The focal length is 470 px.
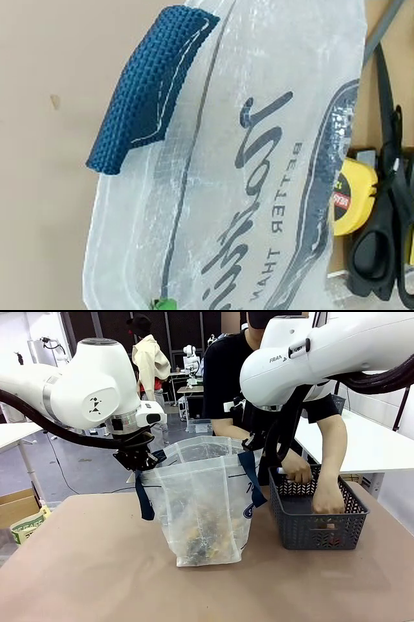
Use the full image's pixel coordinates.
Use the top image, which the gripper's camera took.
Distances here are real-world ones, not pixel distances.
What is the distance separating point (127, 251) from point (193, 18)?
0.215ft

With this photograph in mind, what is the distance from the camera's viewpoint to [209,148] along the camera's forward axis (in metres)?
0.139

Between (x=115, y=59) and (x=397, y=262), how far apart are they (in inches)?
10.40

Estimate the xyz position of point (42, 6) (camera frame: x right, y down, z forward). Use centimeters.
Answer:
(-13.1, -12.4, 35.5)

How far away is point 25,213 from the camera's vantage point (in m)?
0.359

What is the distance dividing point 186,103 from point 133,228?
0.038 metres

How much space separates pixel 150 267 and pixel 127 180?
0.029m

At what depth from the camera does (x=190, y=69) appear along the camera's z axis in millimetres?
126

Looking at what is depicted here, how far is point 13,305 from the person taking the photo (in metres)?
0.360

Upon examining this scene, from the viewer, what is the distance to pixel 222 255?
153 millimetres

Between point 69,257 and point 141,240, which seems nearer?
point 141,240

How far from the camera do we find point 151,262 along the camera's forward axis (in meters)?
0.133

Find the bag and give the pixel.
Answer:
(290, 25)

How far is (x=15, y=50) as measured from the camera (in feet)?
1.163

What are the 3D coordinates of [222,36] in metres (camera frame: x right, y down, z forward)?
(0.005, -0.034, 0.131)

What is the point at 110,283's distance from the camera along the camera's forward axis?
0.122 meters

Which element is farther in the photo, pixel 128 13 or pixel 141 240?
pixel 128 13

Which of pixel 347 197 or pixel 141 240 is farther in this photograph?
pixel 347 197
